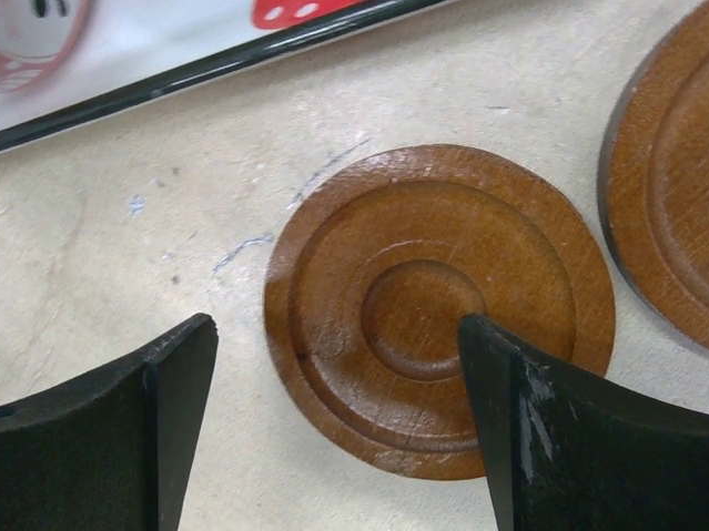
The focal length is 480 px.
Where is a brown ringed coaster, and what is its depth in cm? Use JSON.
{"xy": [434, 304], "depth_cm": 15.2}
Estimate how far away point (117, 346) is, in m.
0.20
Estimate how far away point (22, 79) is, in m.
0.16
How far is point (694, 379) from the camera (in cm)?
14.4
